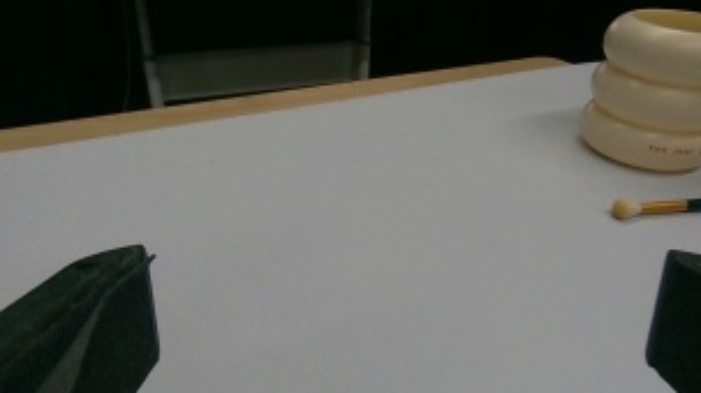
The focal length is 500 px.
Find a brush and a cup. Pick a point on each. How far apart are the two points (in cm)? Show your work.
Brush: at (625, 209), depth ~ 32.2 cm
Cup: at (683, 54), depth ~ 32.8 cm
Gap in the image plane ~ 11.1 cm
Depth gap = 32.8 - 32.2 = 0.6 cm
Distance = sqrt(gap in the image plane**2 + depth gap**2) = sqrt(11.1**2 + 0.6**2) = 11.1 cm
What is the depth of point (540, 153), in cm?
40.2
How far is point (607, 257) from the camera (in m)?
0.291
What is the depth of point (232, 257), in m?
0.275
